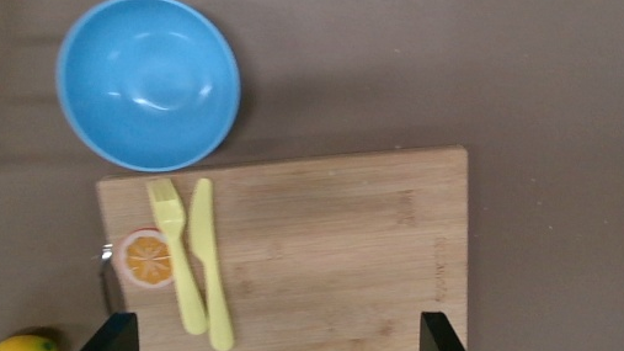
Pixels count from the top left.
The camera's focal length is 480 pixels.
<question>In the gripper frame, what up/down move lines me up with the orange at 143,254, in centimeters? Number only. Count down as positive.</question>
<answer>6.2</answer>
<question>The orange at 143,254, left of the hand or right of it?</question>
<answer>left</answer>
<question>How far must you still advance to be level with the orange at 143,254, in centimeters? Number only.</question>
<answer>25.9</answer>
